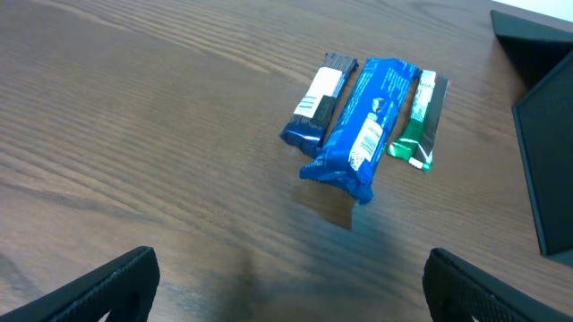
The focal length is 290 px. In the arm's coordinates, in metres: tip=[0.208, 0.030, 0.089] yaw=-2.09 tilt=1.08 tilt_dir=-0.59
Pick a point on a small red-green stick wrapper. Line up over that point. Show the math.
Small red-green stick wrapper: pixel (403, 148)
Spot straight below the gripper: (262, 312)
Error right in the picture ≈ 0.113 m
Error up in the picture ≈ 0.130 m
Picture right, in the arm's axes = (cos(yaw), sin(yaw)) = (cos(-2.09), sin(-2.09)) = (-0.496, -0.868)
Picture up, in the arm's axes = (-sin(yaw), cos(yaw)) = (0.868, -0.496)
Move = error right * picture right + error up * picture up = 0.113 * (-0.496, -0.868) + 0.130 * (0.868, -0.496) = (0.057, -0.163) m
Goal = tip + move = (0.208, 0.030) + (0.057, -0.163) = (0.265, -0.133) m
Distance to move = sqrt(0.057^2 + (-0.163)^2) = 0.173 m
Lined up before the move (within 0.02 m)? 0.173 >= 0.02, so no
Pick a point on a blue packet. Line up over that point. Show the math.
Blue packet: pixel (343, 166)
Spot straight below the gripper: (262, 312)
Error right in the picture ≈ 0.049 m
Error up in the picture ≈ 0.090 m
Picture right, in the arm's axes = (cos(yaw), sin(yaw)) = (cos(-2.09), sin(-2.09)) = (-0.496, -0.868)
Picture up, in the arm's axes = (-sin(yaw), cos(yaw)) = (0.868, -0.496)
Move = error right * picture right + error up * picture up = 0.049 * (-0.496, -0.868) + 0.090 * (0.868, -0.496) = (0.054, -0.087) m
Goal = tip + move = (0.208, 0.030) + (0.054, -0.087) = (0.262, -0.057) m
Distance to move = sqrt(0.054^2 + (-0.087)^2) = 0.102 m
Lined up before the move (within 0.02 m)? 0.102 >= 0.02, so no
